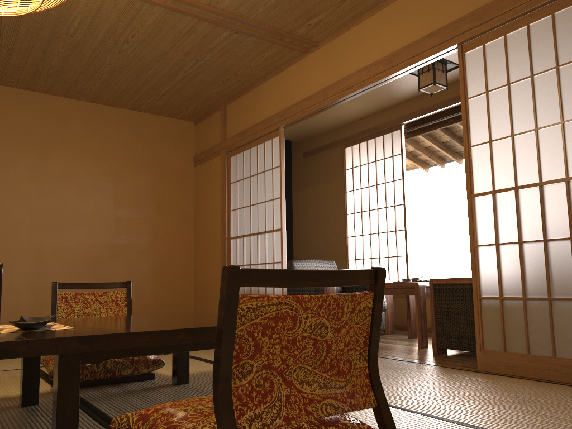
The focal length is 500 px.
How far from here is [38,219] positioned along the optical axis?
4945mm

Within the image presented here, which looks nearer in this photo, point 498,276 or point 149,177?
point 498,276

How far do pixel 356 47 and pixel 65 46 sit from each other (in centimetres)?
240

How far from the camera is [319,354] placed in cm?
119

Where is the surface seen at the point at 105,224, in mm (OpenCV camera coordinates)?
(-1940, 5, 5317)

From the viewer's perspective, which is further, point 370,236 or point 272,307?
point 370,236

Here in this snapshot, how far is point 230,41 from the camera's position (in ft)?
13.4

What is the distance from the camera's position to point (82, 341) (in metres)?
1.53

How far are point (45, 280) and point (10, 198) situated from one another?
2.84ft

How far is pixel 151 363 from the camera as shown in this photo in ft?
8.77

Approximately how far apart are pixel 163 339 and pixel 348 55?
9.46 feet

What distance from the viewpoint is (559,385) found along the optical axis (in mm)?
2366

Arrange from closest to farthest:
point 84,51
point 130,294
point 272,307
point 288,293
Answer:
point 272,307 < point 130,294 < point 84,51 < point 288,293

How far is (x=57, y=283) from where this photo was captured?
3.04m

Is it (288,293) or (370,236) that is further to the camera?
(370,236)

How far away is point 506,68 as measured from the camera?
9.10ft

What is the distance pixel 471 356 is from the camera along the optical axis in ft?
10.9

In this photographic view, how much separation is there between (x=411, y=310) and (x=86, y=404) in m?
3.08

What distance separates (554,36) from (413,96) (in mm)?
2823

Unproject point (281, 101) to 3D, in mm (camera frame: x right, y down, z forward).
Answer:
(-44, -1126, 4554)

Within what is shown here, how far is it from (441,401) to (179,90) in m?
4.07

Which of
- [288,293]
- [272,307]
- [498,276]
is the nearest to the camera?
[272,307]

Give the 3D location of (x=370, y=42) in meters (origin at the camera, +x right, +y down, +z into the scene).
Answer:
(0.62, -1.33, 3.64)
